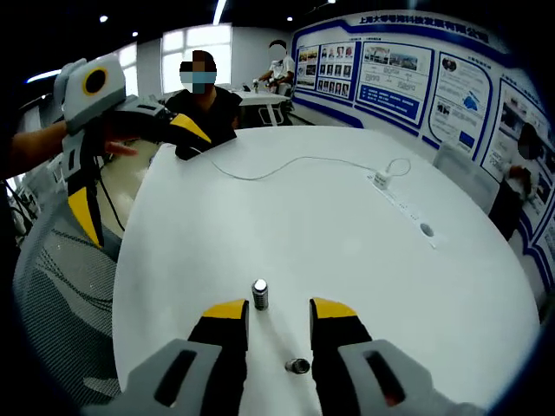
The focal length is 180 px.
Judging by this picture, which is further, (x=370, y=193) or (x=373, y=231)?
(x=370, y=193)

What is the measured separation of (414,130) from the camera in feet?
5.083

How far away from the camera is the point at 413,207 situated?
369 millimetres

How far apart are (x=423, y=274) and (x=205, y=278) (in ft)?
1.135

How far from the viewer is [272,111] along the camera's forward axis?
6.358 feet

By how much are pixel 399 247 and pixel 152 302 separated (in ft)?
1.314

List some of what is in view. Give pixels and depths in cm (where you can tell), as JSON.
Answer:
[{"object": "pin", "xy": [258, 294], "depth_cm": 16.1}, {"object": "mesh chair", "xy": [52, 287]}]

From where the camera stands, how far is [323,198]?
0.366 metres

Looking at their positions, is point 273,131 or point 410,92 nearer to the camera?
point 273,131

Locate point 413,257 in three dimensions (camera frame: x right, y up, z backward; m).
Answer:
(0.237, -0.078, -0.258)

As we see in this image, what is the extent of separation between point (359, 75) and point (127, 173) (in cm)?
375.1

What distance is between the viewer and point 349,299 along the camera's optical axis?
0.208 metres

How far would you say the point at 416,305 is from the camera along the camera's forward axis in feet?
0.626

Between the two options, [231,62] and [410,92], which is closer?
[410,92]

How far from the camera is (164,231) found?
0.270m

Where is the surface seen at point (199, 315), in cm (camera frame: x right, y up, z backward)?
(-9.8, -12.2, -17.9)

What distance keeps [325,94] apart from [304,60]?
1.208 m

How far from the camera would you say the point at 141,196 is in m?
0.340
